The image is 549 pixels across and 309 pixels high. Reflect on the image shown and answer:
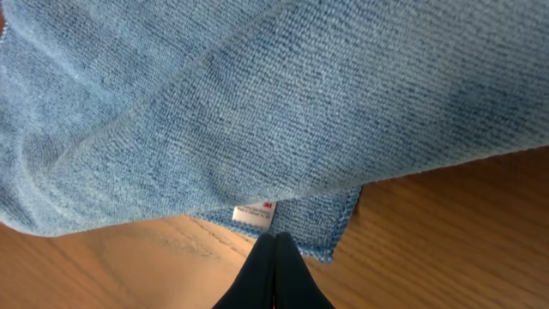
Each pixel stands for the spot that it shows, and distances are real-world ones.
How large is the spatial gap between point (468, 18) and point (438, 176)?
57 mm

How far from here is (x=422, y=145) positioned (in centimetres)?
9.3

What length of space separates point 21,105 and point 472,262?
0.253 metres

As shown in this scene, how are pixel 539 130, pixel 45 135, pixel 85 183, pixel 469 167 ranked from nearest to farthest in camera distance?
pixel 539 130, pixel 469 167, pixel 85 183, pixel 45 135

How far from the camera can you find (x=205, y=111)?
101 millimetres

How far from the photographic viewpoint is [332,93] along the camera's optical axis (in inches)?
3.71

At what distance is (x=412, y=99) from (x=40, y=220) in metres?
0.204

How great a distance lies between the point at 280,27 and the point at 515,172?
10.0 cm

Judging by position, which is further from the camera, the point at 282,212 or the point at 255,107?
the point at 282,212

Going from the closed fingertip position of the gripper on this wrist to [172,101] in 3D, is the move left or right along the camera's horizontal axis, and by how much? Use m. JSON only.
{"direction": "left", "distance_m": 0.037}

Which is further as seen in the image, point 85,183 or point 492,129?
point 85,183

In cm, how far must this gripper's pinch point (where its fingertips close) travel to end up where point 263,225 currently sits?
3.5

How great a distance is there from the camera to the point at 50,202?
0.483 feet

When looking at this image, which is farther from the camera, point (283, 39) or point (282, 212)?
point (282, 212)

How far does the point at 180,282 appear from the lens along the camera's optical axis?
0.170 m

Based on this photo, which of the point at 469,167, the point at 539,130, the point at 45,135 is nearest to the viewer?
the point at 539,130

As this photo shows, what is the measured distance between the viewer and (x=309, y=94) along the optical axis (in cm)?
9.5

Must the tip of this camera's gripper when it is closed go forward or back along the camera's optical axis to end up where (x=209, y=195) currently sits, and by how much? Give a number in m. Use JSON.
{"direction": "forward", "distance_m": 0.022}

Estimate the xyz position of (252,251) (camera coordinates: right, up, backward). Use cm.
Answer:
(-0.5, -2.8, -7.9)

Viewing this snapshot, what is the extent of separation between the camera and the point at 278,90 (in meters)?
0.094

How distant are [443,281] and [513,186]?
49mm

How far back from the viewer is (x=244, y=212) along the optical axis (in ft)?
0.433

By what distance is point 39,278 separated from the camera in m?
0.219

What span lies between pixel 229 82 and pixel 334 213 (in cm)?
7.0

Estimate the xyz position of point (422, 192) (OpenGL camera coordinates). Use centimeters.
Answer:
(6.2, -1.6, -11.4)

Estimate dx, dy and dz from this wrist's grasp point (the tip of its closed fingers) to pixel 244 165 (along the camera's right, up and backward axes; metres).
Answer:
(-0.010, 0.030, -0.012)

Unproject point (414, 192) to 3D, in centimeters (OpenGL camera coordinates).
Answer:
(5.9, -1.6, -11.5)
